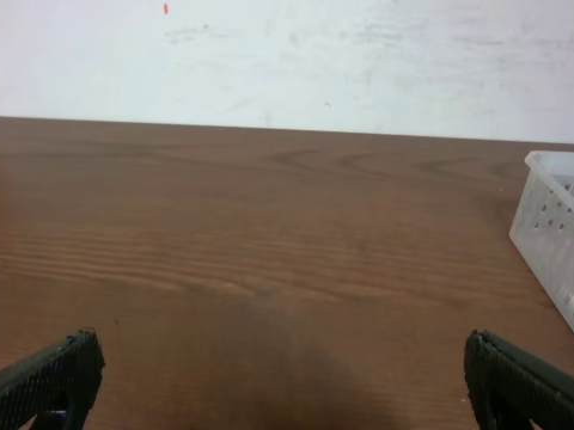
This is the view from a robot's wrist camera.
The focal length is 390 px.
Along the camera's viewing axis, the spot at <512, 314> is 32 centimetres out.
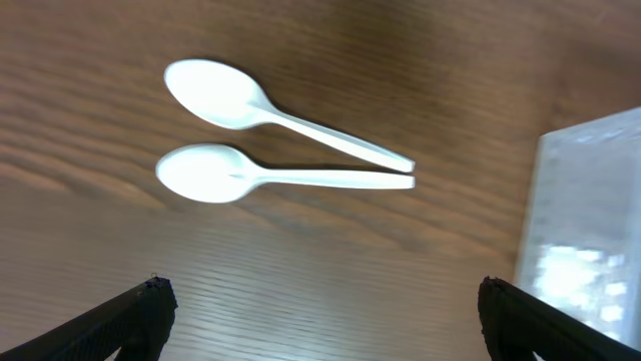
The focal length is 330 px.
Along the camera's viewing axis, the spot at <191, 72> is 21 centimetres out.
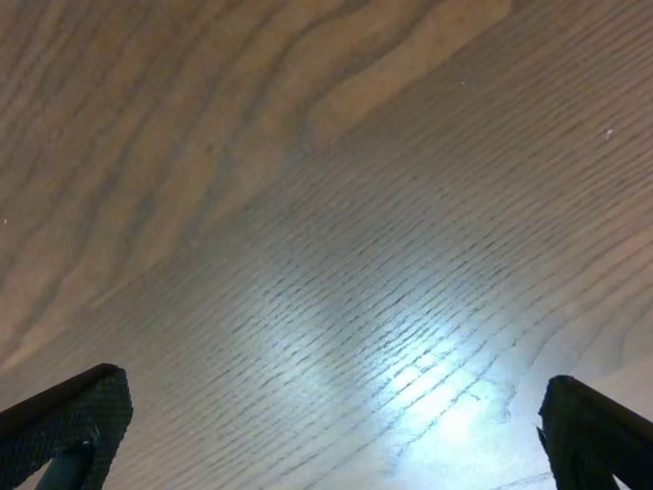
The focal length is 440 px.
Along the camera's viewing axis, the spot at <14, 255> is 23 centimetres out.
